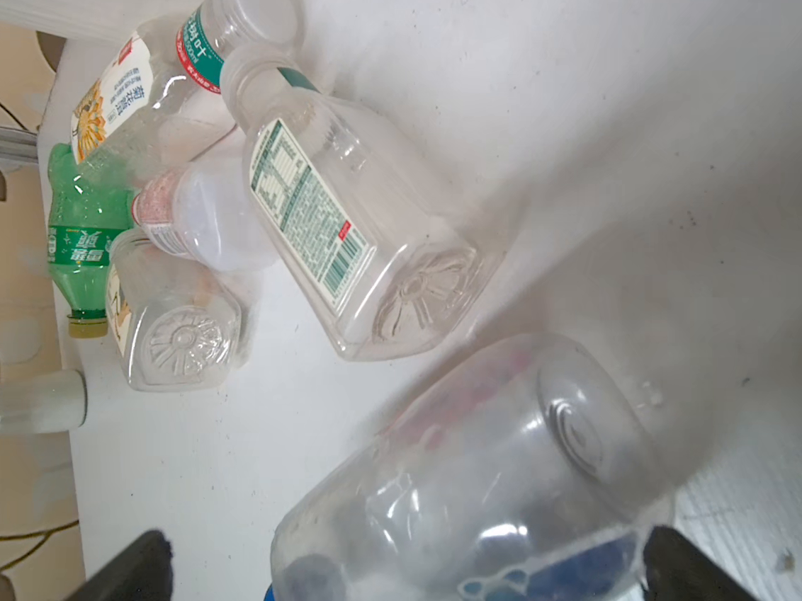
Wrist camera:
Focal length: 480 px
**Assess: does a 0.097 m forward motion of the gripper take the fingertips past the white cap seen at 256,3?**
no

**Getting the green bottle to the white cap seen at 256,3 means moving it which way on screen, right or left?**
right

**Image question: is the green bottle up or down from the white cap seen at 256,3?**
down

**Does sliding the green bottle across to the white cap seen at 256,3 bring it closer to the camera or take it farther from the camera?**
closer

